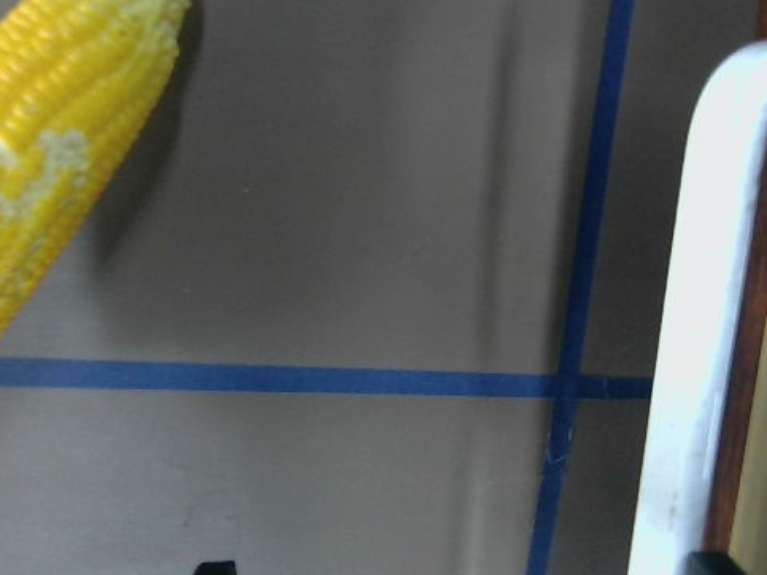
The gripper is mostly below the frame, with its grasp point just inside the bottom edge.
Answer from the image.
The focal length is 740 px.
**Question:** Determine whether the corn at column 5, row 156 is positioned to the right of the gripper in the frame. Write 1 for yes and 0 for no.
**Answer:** 0

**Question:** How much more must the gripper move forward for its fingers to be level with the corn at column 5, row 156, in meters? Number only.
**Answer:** 0.040

